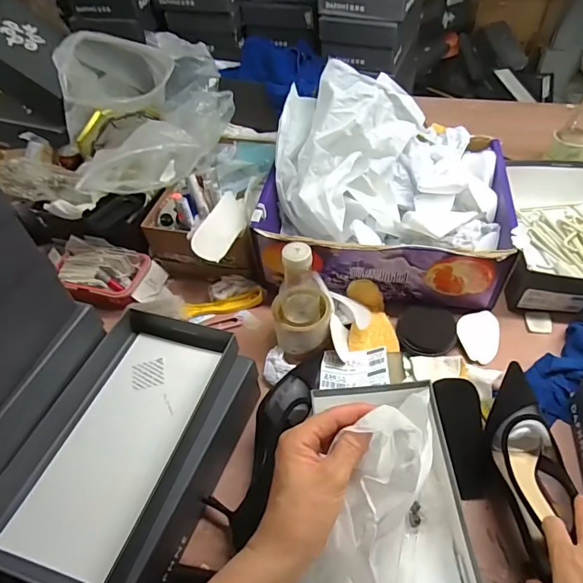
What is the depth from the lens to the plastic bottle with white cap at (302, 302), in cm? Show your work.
Edge pixels: (297, 241), (297, 363)
Real span across the view: about 17.8 cm
Span in the image = 363 - 241 = 122 px
Focal length: about 430 px
Distance = focal length * real span / span in the image = 430 * 17.8 / 122 = 62.7 cm
